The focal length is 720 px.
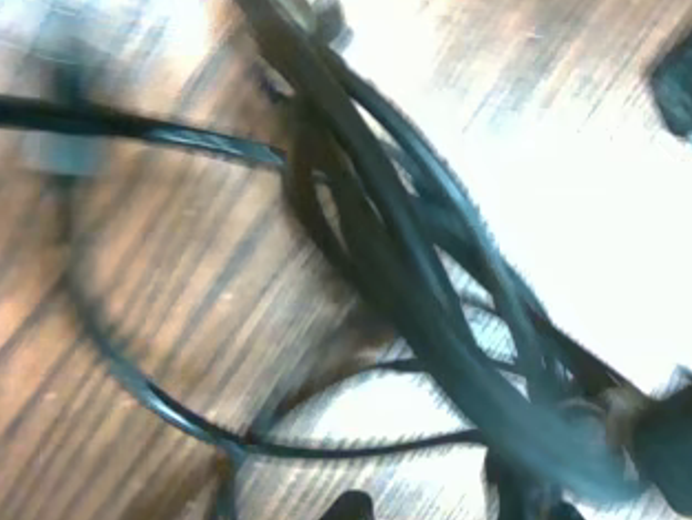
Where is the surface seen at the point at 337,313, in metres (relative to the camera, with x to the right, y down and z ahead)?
(-0.002, 0.015, 0.199)

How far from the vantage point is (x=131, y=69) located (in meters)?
0.173

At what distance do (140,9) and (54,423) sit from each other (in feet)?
0.330

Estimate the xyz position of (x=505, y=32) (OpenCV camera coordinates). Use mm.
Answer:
(43, -62, 192)

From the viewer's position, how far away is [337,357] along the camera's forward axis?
202 millimetres

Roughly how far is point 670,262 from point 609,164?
0.141 feet

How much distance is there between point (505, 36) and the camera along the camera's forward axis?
7.56 inches

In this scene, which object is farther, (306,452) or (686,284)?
(686,284)

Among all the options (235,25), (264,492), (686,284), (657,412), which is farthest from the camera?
(686,284)

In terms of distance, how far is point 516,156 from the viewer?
0.660 ft

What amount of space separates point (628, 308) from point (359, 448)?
97 millimetres

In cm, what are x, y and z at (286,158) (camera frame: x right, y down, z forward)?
(-1.4, -2.5, 18.6)

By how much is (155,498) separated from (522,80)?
0.493ft

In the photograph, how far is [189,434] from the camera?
0.648ft

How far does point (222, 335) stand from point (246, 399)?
0.020 m

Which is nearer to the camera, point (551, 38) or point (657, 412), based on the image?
point (657, 412)

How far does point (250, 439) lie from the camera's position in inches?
7.95

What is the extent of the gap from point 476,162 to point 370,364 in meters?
0.064

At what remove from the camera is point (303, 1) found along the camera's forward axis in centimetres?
17.8

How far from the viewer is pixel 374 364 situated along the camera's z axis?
20.6cm

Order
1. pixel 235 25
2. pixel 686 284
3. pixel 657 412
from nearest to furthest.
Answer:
pixel 657 412, pixel 235 25, pixel 686 284

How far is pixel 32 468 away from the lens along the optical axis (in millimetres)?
189
